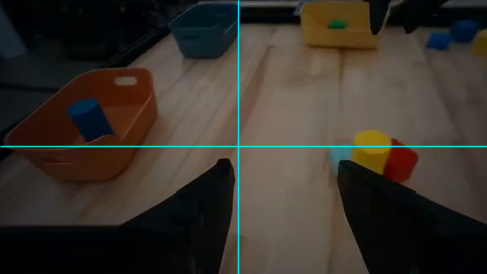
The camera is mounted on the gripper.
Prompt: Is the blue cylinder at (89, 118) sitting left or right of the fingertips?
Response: Left.

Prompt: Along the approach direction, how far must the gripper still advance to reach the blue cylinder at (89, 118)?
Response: 16.8 cm.

